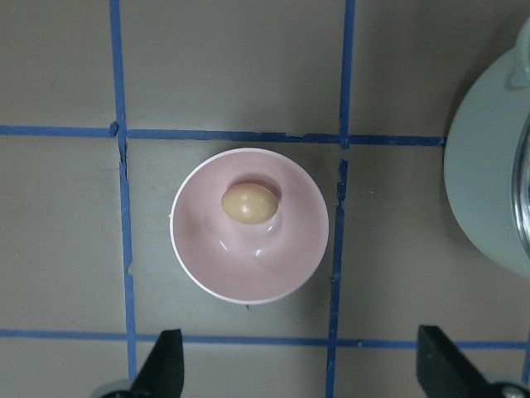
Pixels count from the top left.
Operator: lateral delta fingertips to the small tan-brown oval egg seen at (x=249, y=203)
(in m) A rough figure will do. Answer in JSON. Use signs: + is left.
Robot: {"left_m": 0.03}
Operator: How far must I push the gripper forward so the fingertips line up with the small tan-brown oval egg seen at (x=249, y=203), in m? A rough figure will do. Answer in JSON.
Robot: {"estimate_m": 0.23}
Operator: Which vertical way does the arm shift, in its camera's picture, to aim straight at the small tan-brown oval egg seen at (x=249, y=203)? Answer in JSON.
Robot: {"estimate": "up"}
